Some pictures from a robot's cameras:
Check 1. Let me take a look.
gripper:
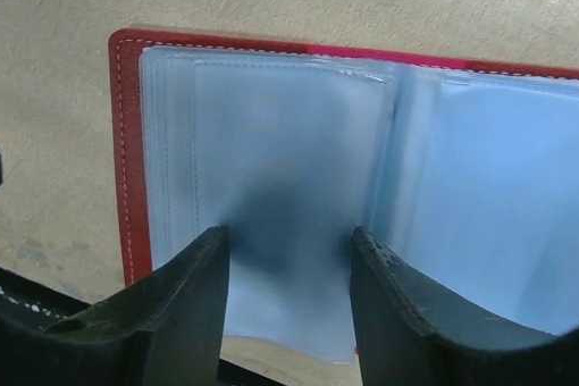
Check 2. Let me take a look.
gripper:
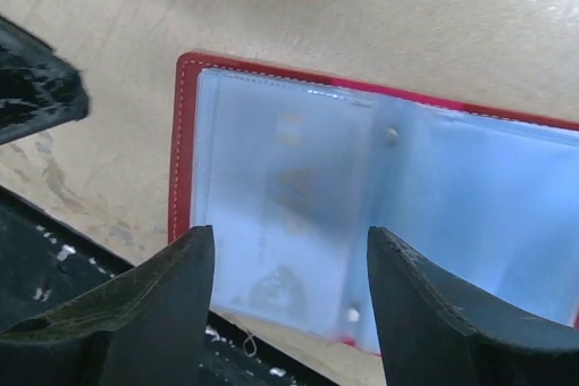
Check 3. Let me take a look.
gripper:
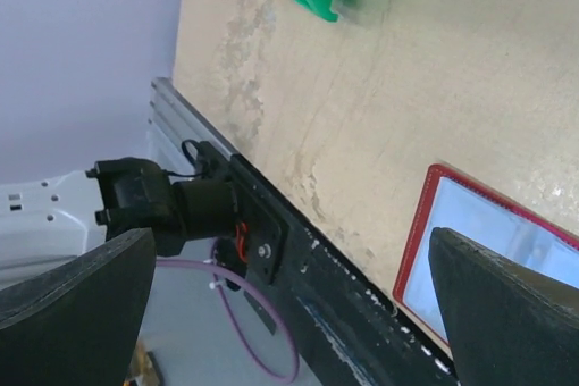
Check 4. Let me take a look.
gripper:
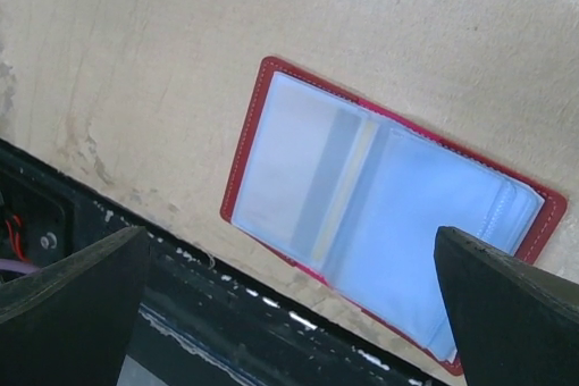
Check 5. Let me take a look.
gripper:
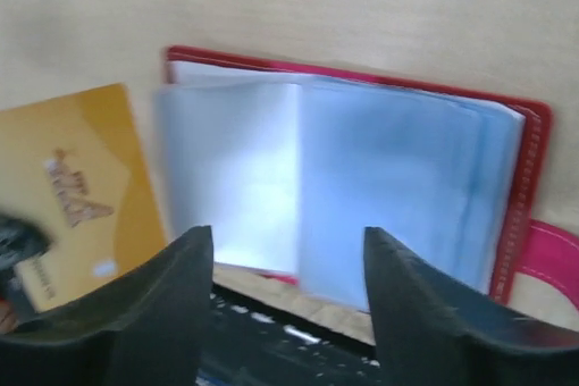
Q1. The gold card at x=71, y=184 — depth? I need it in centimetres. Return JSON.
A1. {"answer_cm": 17.3}

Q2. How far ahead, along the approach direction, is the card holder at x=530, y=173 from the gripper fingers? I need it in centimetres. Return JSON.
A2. {"answer_cm": 2.2}

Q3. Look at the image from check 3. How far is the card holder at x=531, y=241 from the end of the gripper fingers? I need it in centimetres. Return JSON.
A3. {"answer_cm": 16.3}

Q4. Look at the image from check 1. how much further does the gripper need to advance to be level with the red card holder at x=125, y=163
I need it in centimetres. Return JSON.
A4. {"answer_cm": 2.6}

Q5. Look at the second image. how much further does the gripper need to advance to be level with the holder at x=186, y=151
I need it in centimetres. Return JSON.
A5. {"answer_cm": 5.2}

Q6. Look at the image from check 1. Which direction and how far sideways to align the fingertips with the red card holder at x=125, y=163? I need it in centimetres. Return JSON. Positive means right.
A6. {"right_cm": -5.3}

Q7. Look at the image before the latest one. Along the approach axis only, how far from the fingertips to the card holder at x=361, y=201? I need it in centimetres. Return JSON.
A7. {"answer_cm": 6.8}

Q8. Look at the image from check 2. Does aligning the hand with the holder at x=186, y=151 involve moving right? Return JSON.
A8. {"answer": false}

